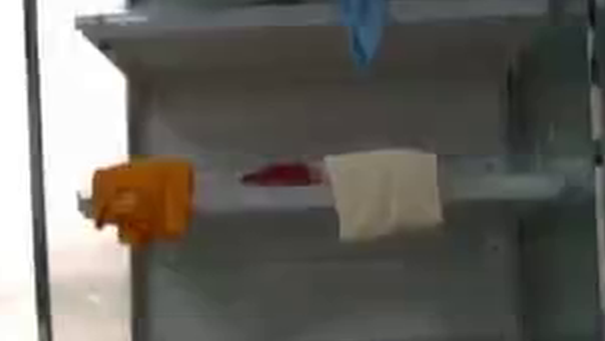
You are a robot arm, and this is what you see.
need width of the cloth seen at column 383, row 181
Width-wise, the cloth seen at column 383, row 181 comes in at 18.7 cm.
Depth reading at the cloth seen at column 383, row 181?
The cloth seen at column 383, row 181 sits 119.5 cm from the camera.
